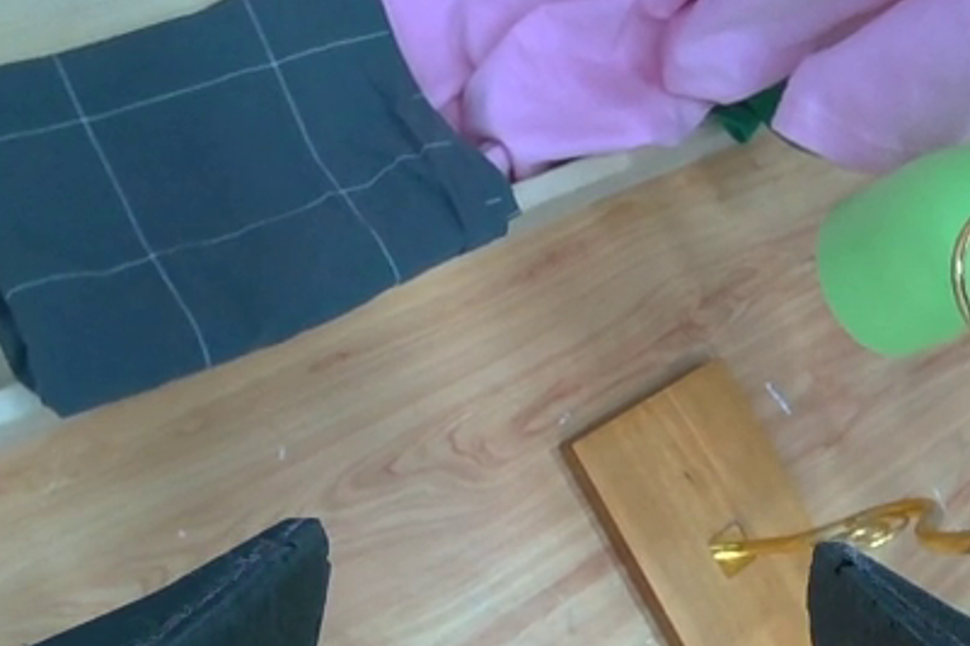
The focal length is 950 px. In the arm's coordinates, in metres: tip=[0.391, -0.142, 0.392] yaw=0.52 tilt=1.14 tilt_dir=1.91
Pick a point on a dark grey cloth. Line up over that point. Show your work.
Dark grey cloth: pixel (170, 197)
Spot straight below the gripper: (299, 616)
Gap right in the image ≈ -0.085 m
Gap up in the image ≈ 0.194 m
Image right, in the arm's axes = (cos(yaw), sin(yaw)) = (cos(0.52), sin(0.52)) = (0.868, 0.497)
Image up, in the arm's axes = (-sin(yaw), cos(yaw)) = (-0.497, 0.868)
Move = gap right × image right + gap up × image up = -0.085 × (0.868, 0.497) + 0.194 × (-0.497, 0.868) = (-0.170, 0.126) m
New position = tip + move = (0.391, -0.142) + (-0.170, 0.126) = (0.221, -0.016) m
Length of the move = √((-0.170)² + 0.126²) = 0.212 m
Lined up already (within 0.02 m)? 0.212 ≥ 0.02, so no
